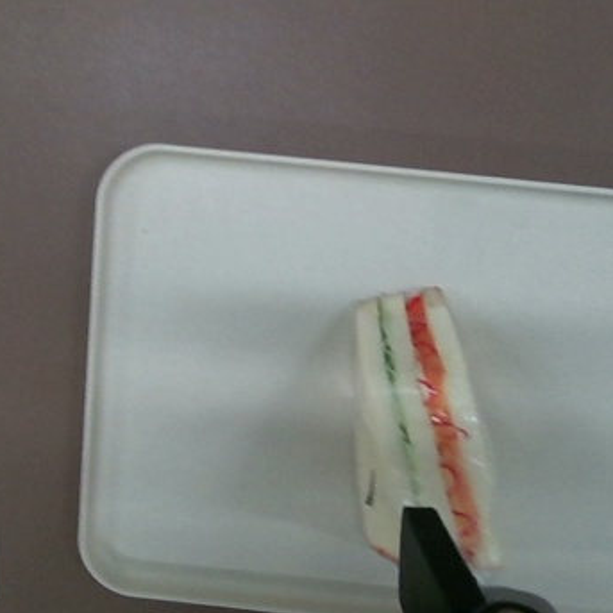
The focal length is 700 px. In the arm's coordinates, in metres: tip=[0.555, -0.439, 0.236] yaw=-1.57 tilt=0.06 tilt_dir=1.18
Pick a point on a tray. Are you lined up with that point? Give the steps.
Tray: pixel (211, 320)
Spot straight below the gripper: (251, 327)
Error right in the image ≈ -0.023 m
Error up in the image ≈ 0.004 m
Image right, in the arm's axes = (cos(yaw), sin(yaw)) = (cos(-1.57), sin(-1.57)) = (0.001, -1.000)
Image up, in the arm's axes = (-sin(yaw), cos(yaw)) = (1.000, 0.001)
Move = error right × image right + error up × image up = -0.023 × (0.001, -1.000) + 0.004 × (1.000, 0.001) = (0.004, 0.023) m
Target = tip + move = (0.555, -0.439) + (0.004, 0.023) = (0.559, -0.416) m
Distance to move = √(0.004² + 0.023²) = 0.023 m
Lined up (within 0.02 m)? 0.023 ≥ 0.02, so no
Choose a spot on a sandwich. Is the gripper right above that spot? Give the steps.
Sandwich: pixel (428, 428)
Spot straight below the gripper: (251, 327)
Error right in the image ≈ 0.087 m
Error up in the image ≈ -0.038 m
Image right, in the arm's axes = (cos(yaw), sin(yaw)) = (cos(-1.57), sin(-1.57)) = (0.001, -1.000)
Image up, in the arm's axes = (-sin(yaw), cos(yaw)) = (1.000, 0.001)
Move = error right × image right + error up × image up = 0.087 × (0.001, -1.000) + (-0.038) × (1.000, 0.001) = (-0.038, -0.087) m
Target = tip + move = (0.555, -0.439) + (-0.038, -0.087) = (0.517, -0.526) m
Distance to move = √((-0.038)² + (-0.087)²) = 0.095 m
Lined up (within 0.02 m)? 0.095 ≥ 0.02, so no
